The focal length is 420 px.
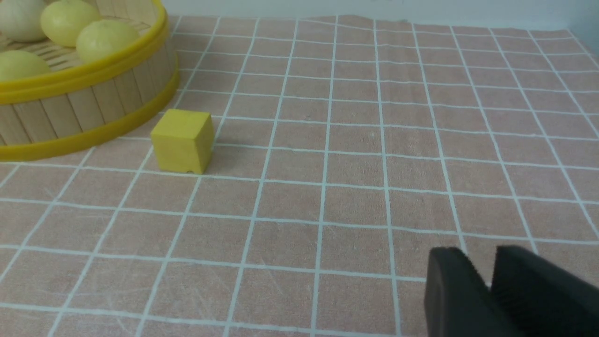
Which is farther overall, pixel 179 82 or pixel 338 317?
pixel 179 82

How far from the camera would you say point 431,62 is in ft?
1.54

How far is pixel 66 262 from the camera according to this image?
273 mm

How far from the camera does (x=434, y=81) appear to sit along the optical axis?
439 mm

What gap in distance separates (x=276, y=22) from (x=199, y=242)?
1.156ft

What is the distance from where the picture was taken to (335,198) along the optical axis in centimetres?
31.6

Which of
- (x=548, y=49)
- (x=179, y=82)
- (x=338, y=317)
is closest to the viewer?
(x=338, y=317)

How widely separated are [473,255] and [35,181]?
1.064 ft

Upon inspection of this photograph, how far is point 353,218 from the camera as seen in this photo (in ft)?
0.99

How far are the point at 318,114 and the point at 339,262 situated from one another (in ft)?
0.55

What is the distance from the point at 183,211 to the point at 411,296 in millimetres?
166

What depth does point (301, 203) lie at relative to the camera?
12.31 inches

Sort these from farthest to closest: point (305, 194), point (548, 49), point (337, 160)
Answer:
point (548, 49) → point (337, 160) → point (305, 194)

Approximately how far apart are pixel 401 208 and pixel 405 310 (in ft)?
0.27

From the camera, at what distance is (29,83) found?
12.05 inches

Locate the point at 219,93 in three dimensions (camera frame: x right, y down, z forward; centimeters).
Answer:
(-8.8, -8.1, 41.9)

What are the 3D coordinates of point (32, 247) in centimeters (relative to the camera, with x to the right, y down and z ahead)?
(-18.2, 4.7, 28.1)

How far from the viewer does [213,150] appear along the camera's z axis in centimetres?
35.7

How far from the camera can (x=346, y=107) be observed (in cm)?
40.5

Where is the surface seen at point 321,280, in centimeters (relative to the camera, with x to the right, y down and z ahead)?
(0.8, 6.5, 26.4)

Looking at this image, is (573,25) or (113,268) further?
(573,25)

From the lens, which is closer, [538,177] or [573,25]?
[538,177]

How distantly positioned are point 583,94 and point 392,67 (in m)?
0.19
